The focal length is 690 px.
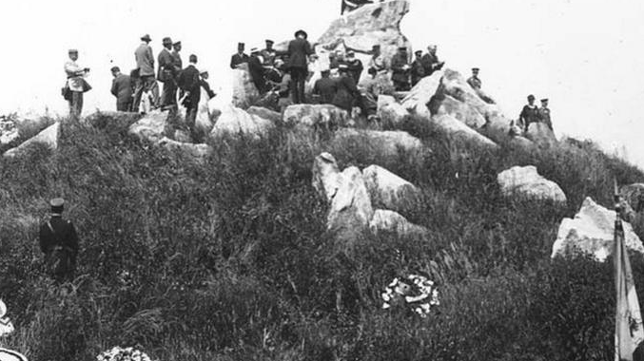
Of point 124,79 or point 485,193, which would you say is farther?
point 124,79

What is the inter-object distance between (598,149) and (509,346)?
50.6ft

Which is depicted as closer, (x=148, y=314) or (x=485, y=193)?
(x=148, y=314)

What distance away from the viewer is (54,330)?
25.3 ft

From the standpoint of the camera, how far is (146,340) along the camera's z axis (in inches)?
326

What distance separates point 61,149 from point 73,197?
2854mm

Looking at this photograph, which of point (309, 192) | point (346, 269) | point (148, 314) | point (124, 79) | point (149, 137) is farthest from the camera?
point (124, 79)

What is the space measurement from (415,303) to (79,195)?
6544mm

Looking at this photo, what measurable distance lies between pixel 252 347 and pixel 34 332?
238cm

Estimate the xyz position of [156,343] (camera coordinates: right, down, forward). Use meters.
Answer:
(-1.98, 1.96, 8.42)

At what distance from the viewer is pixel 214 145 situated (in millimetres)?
14618

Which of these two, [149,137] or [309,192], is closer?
[309,192]

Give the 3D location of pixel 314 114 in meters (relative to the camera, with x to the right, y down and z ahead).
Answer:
(-0.18, -1.59, 16.61)

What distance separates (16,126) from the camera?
57.5 feet

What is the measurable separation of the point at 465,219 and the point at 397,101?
890 centimetres

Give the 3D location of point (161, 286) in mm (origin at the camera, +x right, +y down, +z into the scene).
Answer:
(-2130, 1405, 9291)

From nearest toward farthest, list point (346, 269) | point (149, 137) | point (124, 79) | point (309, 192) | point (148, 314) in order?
1. point (148, 314)
2. point (346, 269)
3. point (309, 192)
4. point (149, 137)
5. point (124, 79)

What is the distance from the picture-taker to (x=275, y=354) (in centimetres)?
790

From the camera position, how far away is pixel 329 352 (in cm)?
836

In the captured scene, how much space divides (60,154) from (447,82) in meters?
12.6

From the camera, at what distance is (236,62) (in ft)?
65.7

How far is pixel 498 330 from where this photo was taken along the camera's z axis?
30.2ft

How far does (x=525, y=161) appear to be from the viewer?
52.5ft
